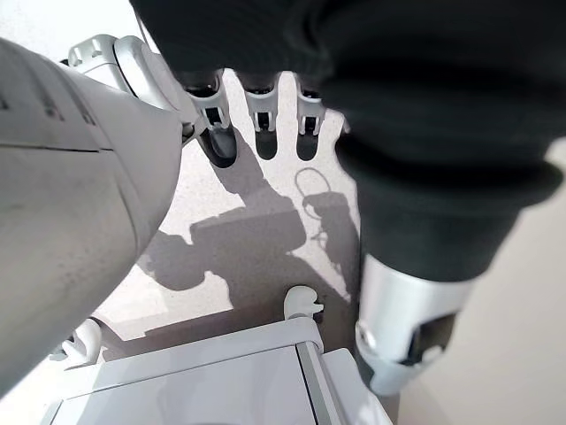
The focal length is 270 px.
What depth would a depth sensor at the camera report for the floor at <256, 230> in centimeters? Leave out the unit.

70.3

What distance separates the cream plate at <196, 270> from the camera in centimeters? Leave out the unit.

Not found

